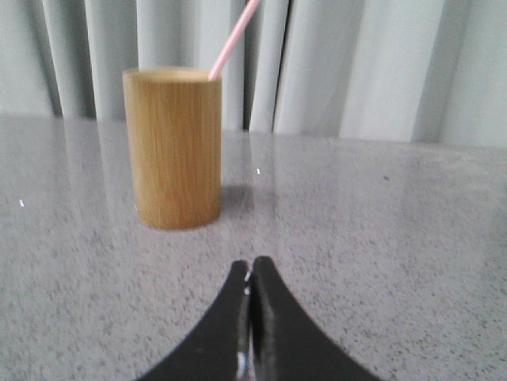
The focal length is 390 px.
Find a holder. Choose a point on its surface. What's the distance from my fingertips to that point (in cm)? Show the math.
Where the fingertips would meet: pixel (260, 288), depth ≈ 11.7 cm
Holder: pixel (173, 158), depth ≈ 32.0 cm
Forward = object depth − fingertip depth = 32.0 − 11.7 = 20.3 cm
Right of the fingertips ≈ -6.6 cm
Down from the fingertips ≈ -5.1 cm
Distance = √(forward² + right² + down²) = √(20.3² + (-6.6)² + (-5.1)²) = 21.9 cm
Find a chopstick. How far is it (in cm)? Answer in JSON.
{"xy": [232, 39], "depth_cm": 33.5}
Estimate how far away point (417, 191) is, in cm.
45.6
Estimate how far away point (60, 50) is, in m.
0.69
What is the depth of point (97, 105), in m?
0.72
